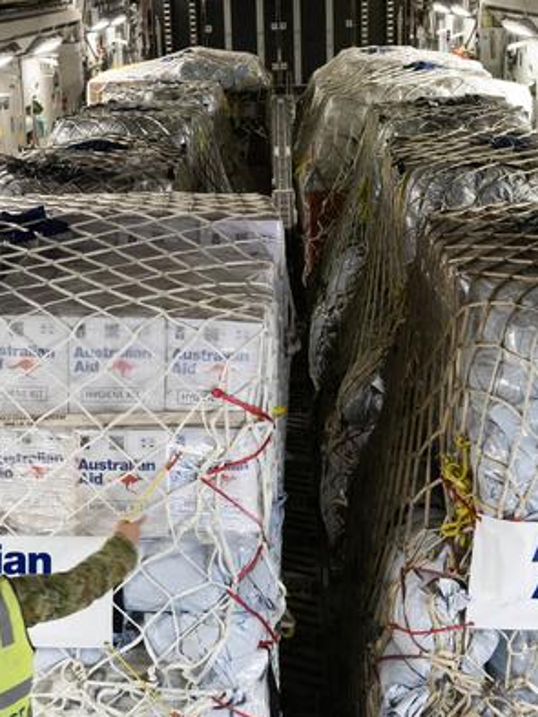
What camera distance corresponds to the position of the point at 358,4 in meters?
23.1

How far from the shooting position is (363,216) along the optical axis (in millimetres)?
9605

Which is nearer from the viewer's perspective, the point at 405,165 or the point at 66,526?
the point at 66,526

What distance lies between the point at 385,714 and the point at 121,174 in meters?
4.55

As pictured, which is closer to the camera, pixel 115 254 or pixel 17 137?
pixel 115 254

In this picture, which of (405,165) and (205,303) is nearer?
(205,303)

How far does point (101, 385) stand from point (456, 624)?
1.46m

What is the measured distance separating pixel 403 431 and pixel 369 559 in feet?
1.98

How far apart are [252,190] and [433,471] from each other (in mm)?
11811

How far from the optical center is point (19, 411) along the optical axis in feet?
13.4

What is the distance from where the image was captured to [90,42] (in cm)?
2145

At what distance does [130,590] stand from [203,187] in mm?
7480

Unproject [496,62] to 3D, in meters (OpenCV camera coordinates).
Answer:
(3.46, -4.51, 19.82)

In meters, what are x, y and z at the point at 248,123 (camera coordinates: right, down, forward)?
(-0.28, -3.16, 17.11)

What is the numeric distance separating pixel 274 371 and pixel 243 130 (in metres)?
13.0

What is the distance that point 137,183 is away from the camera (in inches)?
315

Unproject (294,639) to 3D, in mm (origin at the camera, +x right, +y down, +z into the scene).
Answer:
(127, 1440, 6495)

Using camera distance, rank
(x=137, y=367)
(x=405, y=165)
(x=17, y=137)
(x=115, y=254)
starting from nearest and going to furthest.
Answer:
(x=137, y=367) → (x=115, y=254) → (x=405, y=165) → (x=17, y=137)

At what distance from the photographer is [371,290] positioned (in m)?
8.18

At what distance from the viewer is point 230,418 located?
4.11 m

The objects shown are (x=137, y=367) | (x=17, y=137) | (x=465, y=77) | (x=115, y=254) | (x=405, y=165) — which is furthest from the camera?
(x=17, y=137)

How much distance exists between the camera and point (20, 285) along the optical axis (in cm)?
442

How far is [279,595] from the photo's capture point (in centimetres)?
442
